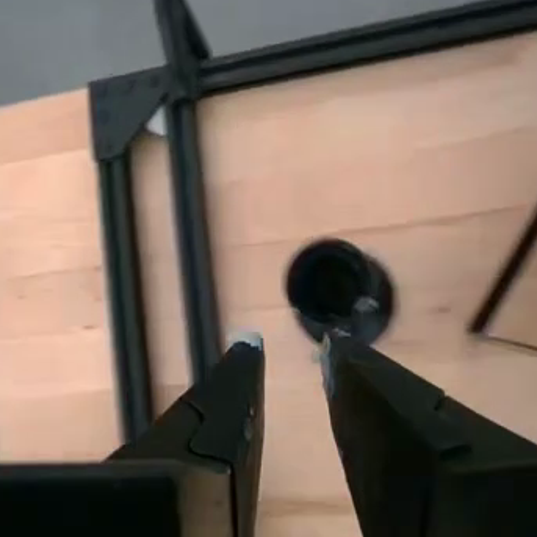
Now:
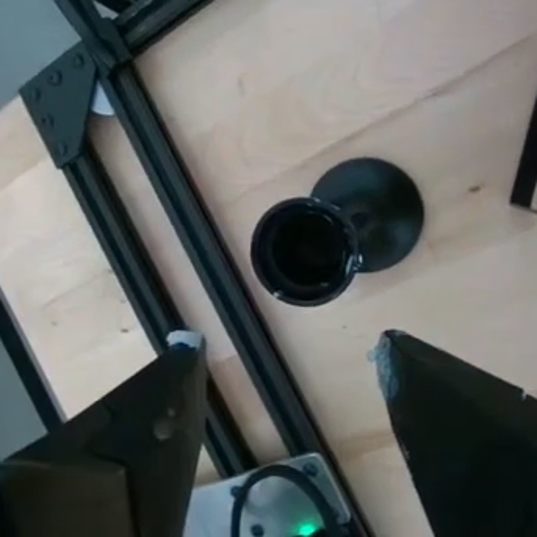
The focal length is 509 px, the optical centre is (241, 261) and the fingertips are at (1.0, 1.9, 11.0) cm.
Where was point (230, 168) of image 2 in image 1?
[242, 220]
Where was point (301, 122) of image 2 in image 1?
[317, 205]
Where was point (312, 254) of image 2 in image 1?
[326, 295]
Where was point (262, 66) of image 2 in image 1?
[303, 147]
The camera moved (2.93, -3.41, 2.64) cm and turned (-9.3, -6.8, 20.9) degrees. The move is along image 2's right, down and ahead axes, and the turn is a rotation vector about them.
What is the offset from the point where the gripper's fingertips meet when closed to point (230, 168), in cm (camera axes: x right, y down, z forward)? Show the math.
In image 1: (242, 220)
Lens distortion: small
Corrected for the turn = (242, 220) rotated by (9.3, 6.8, -20.9) degrees = (272, 128)
Parallax in x = 272 - 230 = 42 px
Pixels from centre = 272 - 241 = 31 px
Depth = (focal length * move right - pixels from centre * move ahead) / parallax = (509 * 2.93 - 31 * 2.64) / 42 = (1491.37 - 81.84) / 42 = 1409.53 / 42 = 33.6 cm
Right of the camera = (x - centre x) * depth / focal length = (230 - 241) * 33.6 / 509 = -0.7 cm
Down from the camera = (y - centre y) * depth / focal length = (168 - 261) * 33.6 / 509 = -6.1 cm
Offset = (right, down, depth) - fingertips = (-0.7, -6.1, 33.6) - (1.0, 1.9, 11.0) = (-1.7, -8.0, 22.6) cm
Is that point where the fingertips would close? no
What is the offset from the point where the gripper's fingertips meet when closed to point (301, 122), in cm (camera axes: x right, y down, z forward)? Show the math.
In image 1: (317, 205)
Lens distortion: small
Corrected for the turn = (317, 205) rotated by (9.3, 6.8, -20.9) degrees = (341, 82)
Parallax in x = 341 - 301 = 40 px
Pixels from centre = 341 - 241 = 100 px
Depth = (focal length * move right - pixels from centre * move ahead) / parallax = (509 * 2.93 - 100 * 2.64) / 40 = (1491.37 - 264) / 40 = 1227.37 / 40 = 30.7 cm
Right of the camera = (x - centre x) * depth / focal length = (301 - 241) * 30.7 / 509 = 3.6 cm
Down from the camera = (y - centre y) * depth / focal length = (122 - 261) * 30.7 / 509 = -8.4 cm
Offset = (right, down, depth) - fingertips = (3.6, -8.4, 30.7) - (1.0, 1.9, 11.0) = (2.6, -10.3, 19.7) cm
Is that point where the fingertips would close? no
